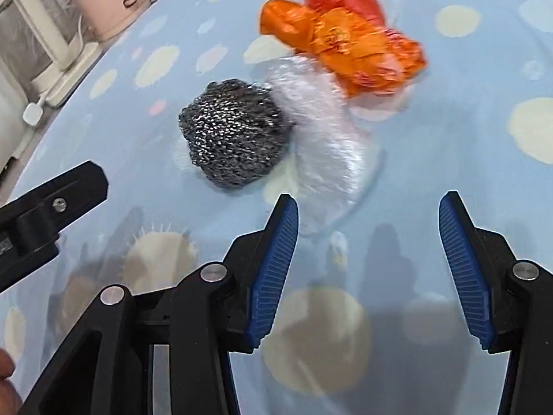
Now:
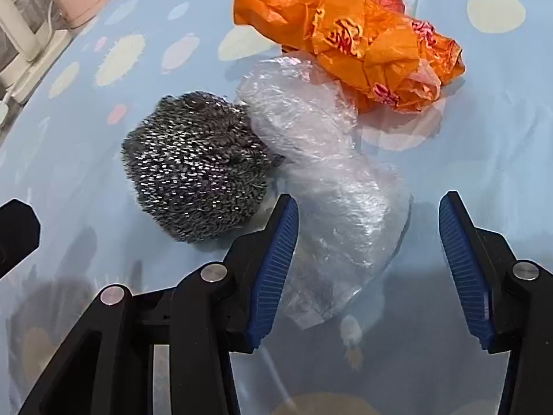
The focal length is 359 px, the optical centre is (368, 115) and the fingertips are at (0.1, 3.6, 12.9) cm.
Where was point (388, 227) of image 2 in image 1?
[366, 163]
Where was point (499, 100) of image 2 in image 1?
[453, 84]
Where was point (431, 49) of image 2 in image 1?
[400, 48]
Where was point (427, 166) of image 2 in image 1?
[397, 131]
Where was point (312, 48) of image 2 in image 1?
[315, 50]
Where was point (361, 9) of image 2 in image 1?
[349, 21]
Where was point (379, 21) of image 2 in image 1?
[361, 29]
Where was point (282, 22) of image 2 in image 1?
[294, 32]
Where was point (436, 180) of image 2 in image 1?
[402, 140]
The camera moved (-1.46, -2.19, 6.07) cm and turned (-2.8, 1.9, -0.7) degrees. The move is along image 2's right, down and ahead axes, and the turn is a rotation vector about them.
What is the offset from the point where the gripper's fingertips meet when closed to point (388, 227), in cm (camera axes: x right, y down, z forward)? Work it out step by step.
Same point in image 1: (366, 163)
Lens distortion: small
Corrected for the turn = (366, 163) rotated by (2.8, -1.9, 0.7) degrees = (354, 145)
Parallax in y = 145 - 227 = -82 px
Pixels from centre = 145 - 115 = 30 px
Depth = (focal length · move down - pixels from centre · move ahead) / parallax = (359 · (-2.19) - 30 · 6.07) / (-82) = (-786.21 - 182.1) / (-82) = -968.31 / (-82) = 11.8 cm
Right of the camera = (x - centre x) · depth / focal length = (388 - 368) · 11.8 / 359 = 0.7 cm
Down from the camera = (y - centre y) · depth / focal length = (227 - 115) · 11.8 / 359 = 3.7 cm
Offset = (right, down, depth) - fingertips = (0.7, 3.7, 11.8) - (0.1, 3.6, 12.9) = (0.6, 0.1, -1.1) cm
Would the fingertips close on that exact spot? yes
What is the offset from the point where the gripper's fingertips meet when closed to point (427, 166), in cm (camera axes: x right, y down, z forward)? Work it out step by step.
Same point in image 1: (397, 131)
Lens distortion: small
Corrected for the turn = (397, 131) rotated by (2.8, -1.9, 0.7) degrees = (385, 114)
Parallax in y = 114 - 166 = -52 px
Pixels from centre = 114 - 115 = -1 px
Depth = (focal length · move down - pixels from centre · move ahead) / parallax = (359 · (-2.19) - (-1) · 6.07) / (-52) = (-786.21 - (-6.07)) / (-52) = -780.14 / (-52) = 15.0 cm
Right of the camera = (x - centre x) · depth / focal length = (427 - 368) · 15.0 / 359 = 2.5 cm
Down from the camera = (y - centre y) · depth / focal length = (166 - 115) · 15.0 / 359 = 2.1 cm
Offset = (right, down, depth) - fingertips = (2.5, 2.1, 15.0) - (0.1, 3.6, 12.9) = (2.4, -1.5, 2.1) cm
Would the fingertips close on that exact spot? no
